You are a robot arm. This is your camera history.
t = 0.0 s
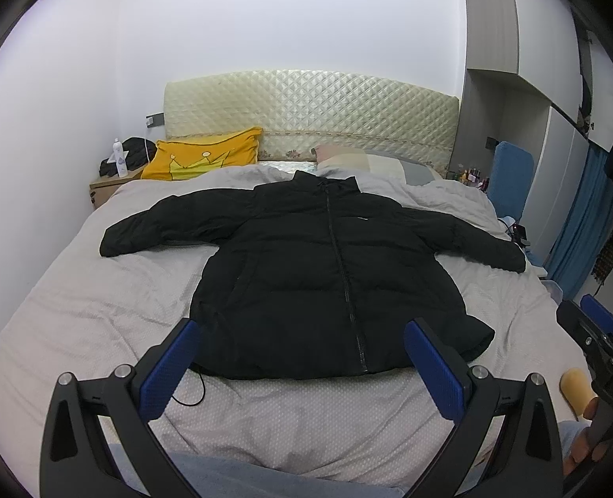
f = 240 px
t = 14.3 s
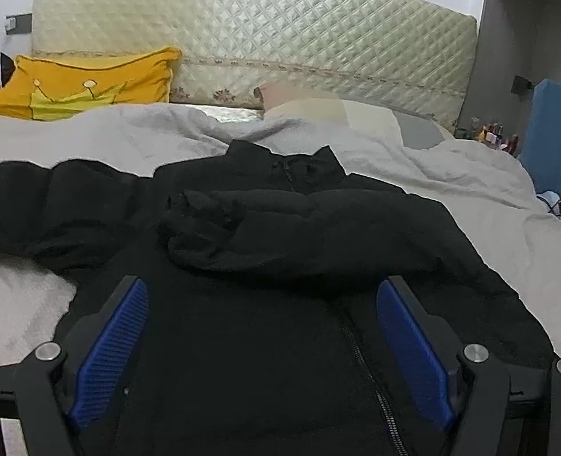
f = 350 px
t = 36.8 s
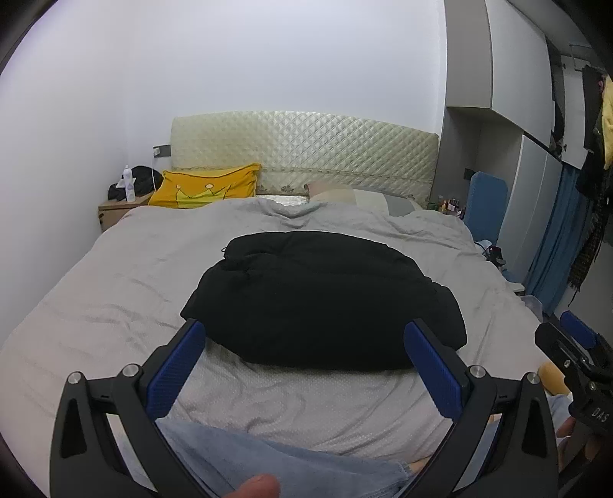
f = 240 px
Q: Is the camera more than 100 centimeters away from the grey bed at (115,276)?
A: No
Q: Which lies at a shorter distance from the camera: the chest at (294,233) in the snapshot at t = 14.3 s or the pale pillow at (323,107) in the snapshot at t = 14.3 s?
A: The chest
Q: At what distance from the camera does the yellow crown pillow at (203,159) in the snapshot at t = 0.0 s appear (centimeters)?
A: Approx. 101.8 centimeters
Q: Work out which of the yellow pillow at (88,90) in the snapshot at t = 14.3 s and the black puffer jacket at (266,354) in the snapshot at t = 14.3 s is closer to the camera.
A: The black puffer jacket
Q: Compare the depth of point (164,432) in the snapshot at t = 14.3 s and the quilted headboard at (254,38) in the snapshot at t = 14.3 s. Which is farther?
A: The quilted headboard at (254,38) in the snapshot at t = 14.3 s
